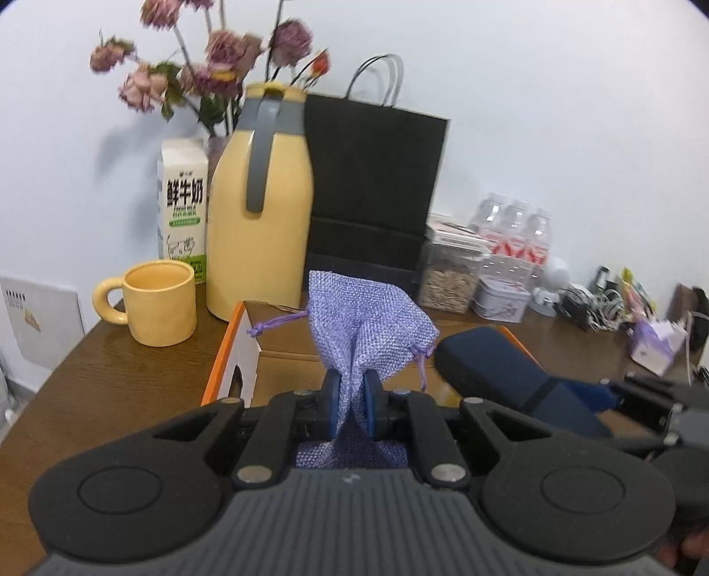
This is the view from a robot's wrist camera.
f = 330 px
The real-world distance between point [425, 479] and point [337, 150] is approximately 50.7 centimetres.
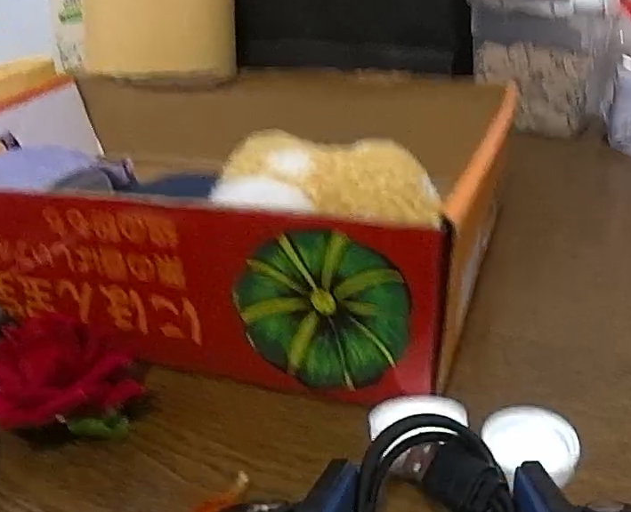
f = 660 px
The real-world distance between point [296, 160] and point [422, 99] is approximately 14.0 centimetres.
